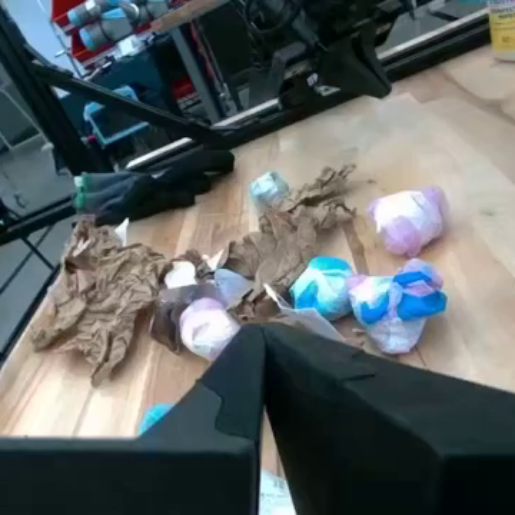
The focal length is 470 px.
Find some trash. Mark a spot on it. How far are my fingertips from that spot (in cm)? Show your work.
Where the fingertips would meet: pixel (261, 340), depth ~ 10.9 cm
Trash: pixel (394, 301), depth ~ 26.7 cm
Ahead = object depth - fingertip depth = 26.7 - 10.9 = 15.8 cm
Right of the fingertips ~ 9.2 cm
Down from the fingertips ~ 0.5 cm
Total distance = sqrt(ahead**2 + right**2 + down**2) = sqrt(15.8**2 + 9.2**2 + 0.5**2) = 18.3 cm
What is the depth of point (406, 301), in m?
0.264
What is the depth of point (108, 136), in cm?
264.1
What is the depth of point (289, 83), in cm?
54.8
